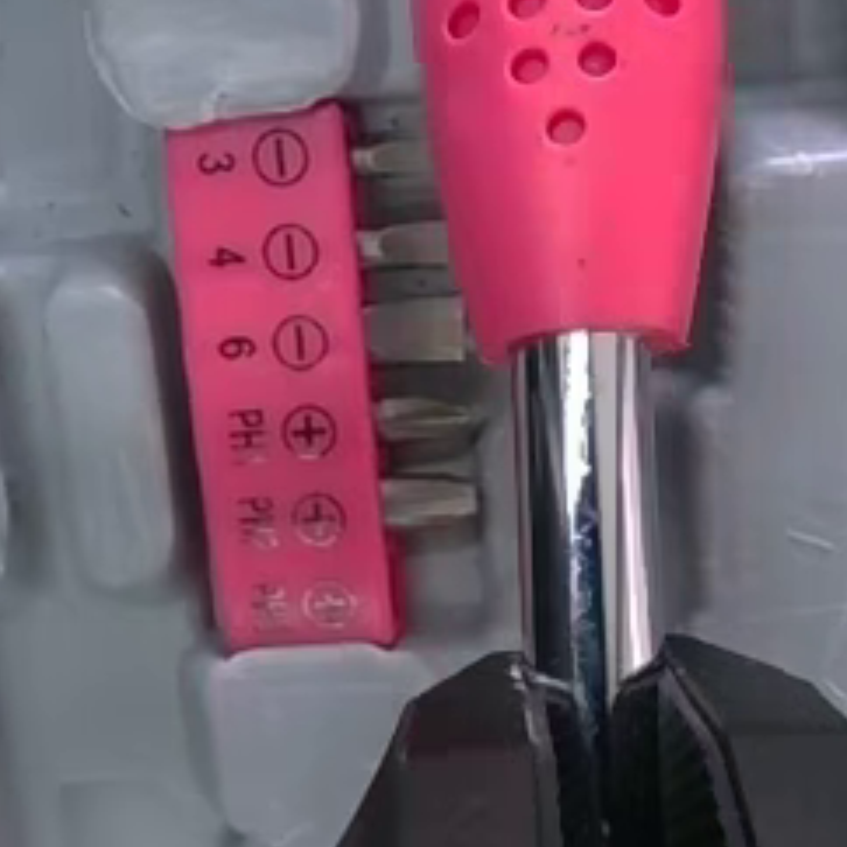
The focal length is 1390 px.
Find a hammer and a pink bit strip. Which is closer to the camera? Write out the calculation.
Hammer: pixel (554, 12), depth ~ 9.4 cm
Pink bit strip: pixel (267, 379), depth ~ 12.0 cm
Compare the depths: 9.4 < 12.0
Closer: hammer
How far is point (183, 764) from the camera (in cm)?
13.4
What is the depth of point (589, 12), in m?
0.094
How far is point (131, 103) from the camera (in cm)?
11.4
